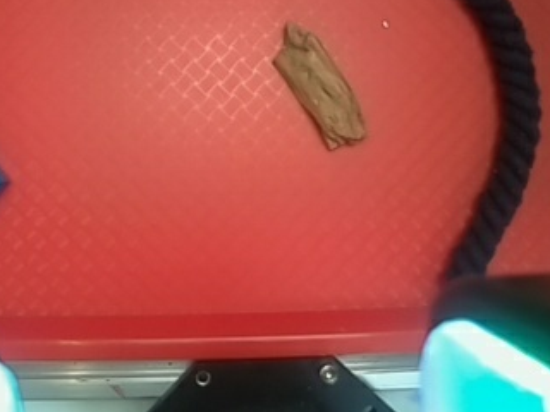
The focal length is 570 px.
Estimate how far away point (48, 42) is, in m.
0.28
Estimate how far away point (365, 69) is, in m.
0.28
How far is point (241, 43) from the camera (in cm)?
28.1
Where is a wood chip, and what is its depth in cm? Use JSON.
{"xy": [322, 88], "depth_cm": 26.8}
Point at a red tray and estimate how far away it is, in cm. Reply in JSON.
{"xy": [133, 309], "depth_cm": 27.7}
